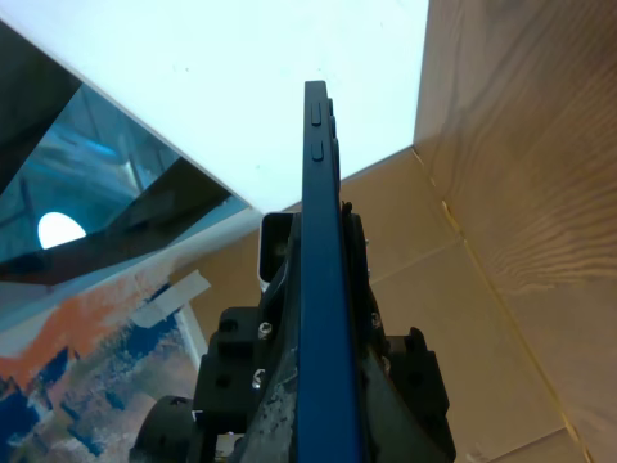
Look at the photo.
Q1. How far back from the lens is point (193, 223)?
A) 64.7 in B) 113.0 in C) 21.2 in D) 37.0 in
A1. D

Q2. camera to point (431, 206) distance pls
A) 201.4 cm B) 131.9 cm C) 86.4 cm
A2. C

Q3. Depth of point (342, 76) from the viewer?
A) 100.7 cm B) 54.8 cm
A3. B

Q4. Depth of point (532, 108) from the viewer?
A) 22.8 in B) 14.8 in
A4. B

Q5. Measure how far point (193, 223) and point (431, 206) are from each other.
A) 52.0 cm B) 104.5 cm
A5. A

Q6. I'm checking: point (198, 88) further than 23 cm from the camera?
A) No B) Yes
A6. B

